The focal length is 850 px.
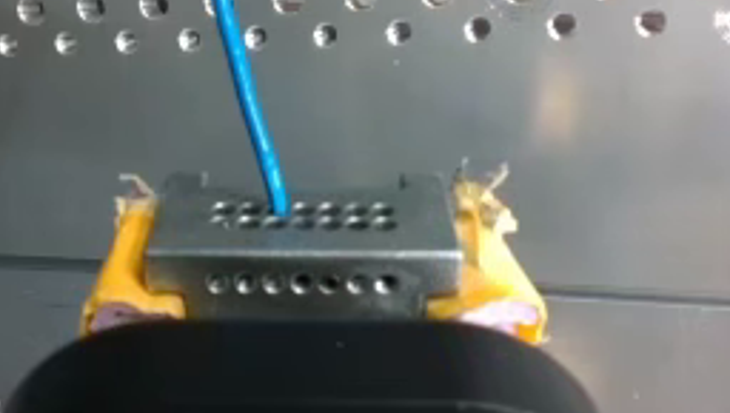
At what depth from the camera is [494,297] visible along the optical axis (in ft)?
0.396

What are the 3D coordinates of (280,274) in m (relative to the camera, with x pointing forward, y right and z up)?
(0.120, -0.012, -0.010)

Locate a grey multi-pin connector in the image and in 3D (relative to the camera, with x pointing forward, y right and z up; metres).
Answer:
(297,249), at (0.119, -0.009, -0.006)

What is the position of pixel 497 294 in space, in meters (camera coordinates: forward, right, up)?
(0.121, 0.018, -0.012)

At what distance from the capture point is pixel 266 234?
0.122 metres

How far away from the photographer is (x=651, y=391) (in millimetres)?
233

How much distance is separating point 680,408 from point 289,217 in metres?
0.150

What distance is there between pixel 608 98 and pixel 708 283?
5.3cm

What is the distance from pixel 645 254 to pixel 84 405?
17.3 centimetres

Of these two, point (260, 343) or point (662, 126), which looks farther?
point (662, 126)

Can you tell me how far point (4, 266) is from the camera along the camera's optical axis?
0.272 meters

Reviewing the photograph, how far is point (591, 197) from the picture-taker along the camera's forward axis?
0.726ft

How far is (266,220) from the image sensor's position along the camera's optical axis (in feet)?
0.412

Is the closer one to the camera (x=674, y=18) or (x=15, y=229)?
(x=674, y=18)

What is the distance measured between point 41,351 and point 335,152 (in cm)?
12.6

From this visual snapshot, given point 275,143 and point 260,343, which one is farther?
point 275,143

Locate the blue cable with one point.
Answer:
(232, 15)

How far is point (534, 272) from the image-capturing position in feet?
0.757

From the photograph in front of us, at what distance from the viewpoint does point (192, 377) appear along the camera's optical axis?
0.082m
